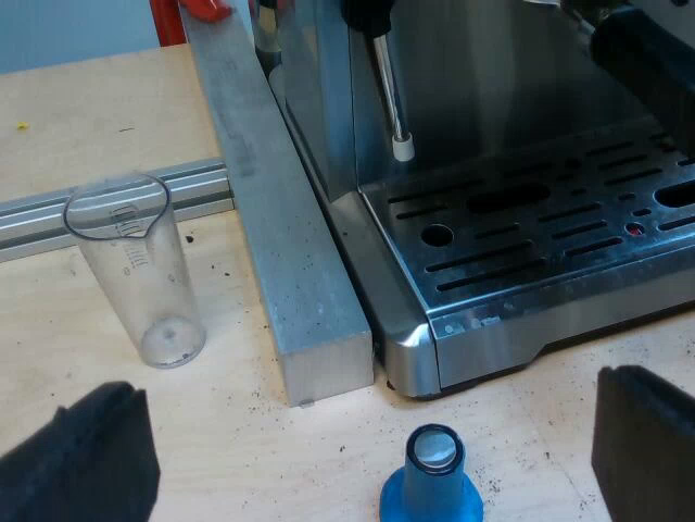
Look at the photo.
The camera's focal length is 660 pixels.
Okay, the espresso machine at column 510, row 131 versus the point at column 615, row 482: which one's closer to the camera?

point at column 615, row 482

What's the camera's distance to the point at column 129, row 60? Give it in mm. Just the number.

638

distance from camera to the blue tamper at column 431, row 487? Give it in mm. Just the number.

274

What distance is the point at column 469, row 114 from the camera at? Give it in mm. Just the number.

405

